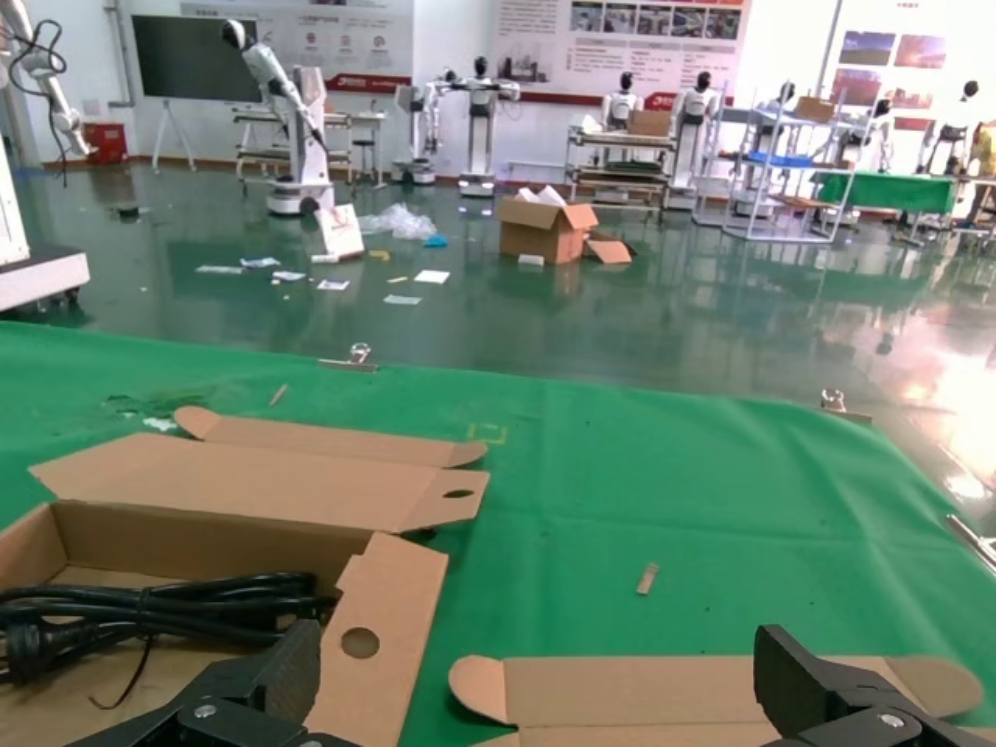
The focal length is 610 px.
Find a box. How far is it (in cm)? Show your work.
Pixel: (548, 232)
Opposite edges: (501, 228), (582, 235)
Apparent span = √((582 - 501)² + (235 - 228)²) = 81 px
True span ≈ 54.2 cm
Depth = focal length · true span / apparent span = 610 · 54.2 / 81 = 408.2 cm
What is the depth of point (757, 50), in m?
5.168
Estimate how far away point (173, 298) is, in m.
3.115
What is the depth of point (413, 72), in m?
5.675
